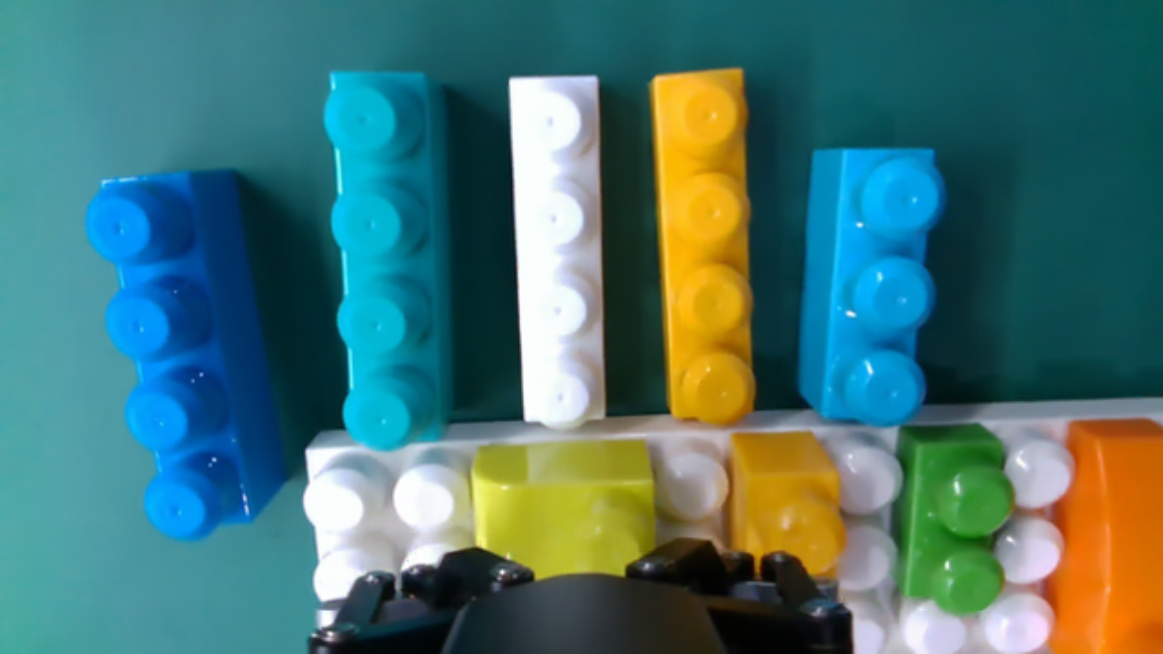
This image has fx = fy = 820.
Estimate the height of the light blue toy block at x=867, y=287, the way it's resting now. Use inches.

2 in.

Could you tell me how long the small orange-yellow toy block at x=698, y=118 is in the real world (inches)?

5 in.

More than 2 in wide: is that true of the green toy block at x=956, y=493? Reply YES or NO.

NO.

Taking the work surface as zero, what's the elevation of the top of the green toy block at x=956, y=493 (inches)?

2 in.

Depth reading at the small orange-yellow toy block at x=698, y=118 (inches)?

11 in.

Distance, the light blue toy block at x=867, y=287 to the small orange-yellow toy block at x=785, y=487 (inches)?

3 in.

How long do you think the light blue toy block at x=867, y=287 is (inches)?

4 in.

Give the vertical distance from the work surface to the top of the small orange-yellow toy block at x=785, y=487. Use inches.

3 in.

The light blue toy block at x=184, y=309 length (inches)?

5 in.

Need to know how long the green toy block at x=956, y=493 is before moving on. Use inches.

3 in.

